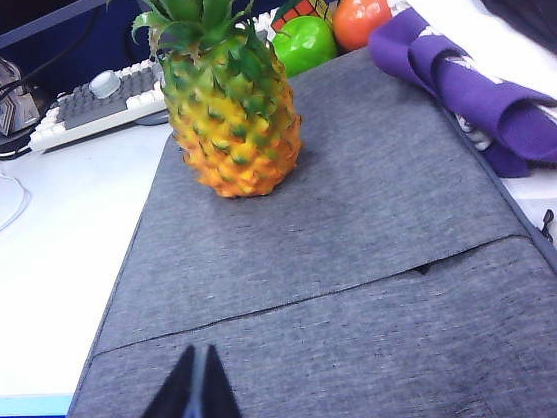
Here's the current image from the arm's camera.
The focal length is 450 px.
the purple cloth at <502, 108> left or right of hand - Right
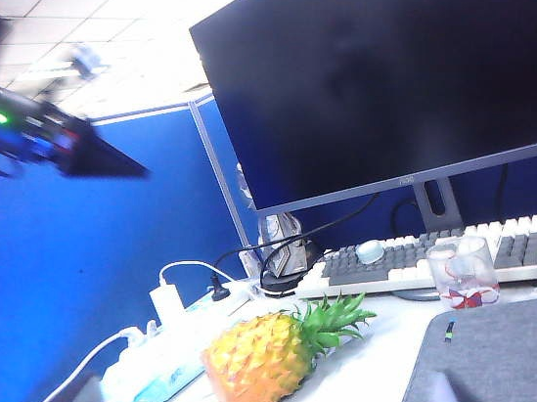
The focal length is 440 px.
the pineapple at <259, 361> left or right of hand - Left
